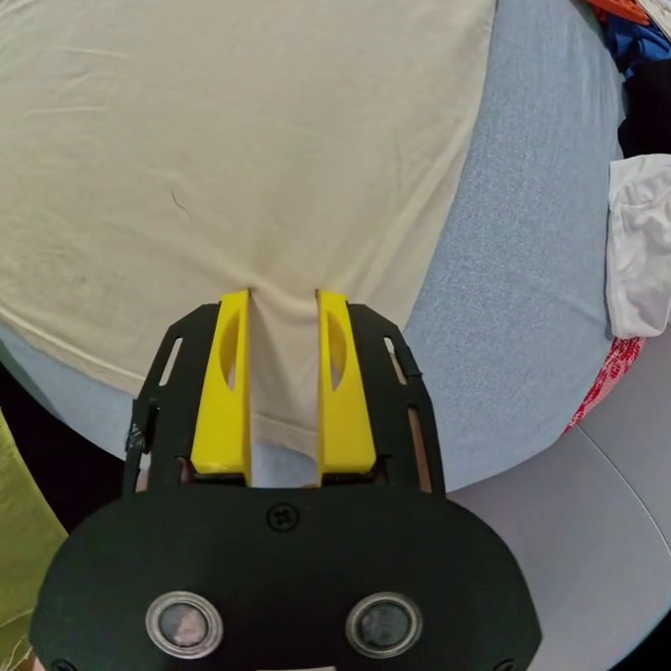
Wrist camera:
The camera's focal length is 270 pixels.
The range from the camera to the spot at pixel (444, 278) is 22.9cm.
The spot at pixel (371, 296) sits 22.1cm from the camera.
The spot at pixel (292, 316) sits 22.0cm from the camera.
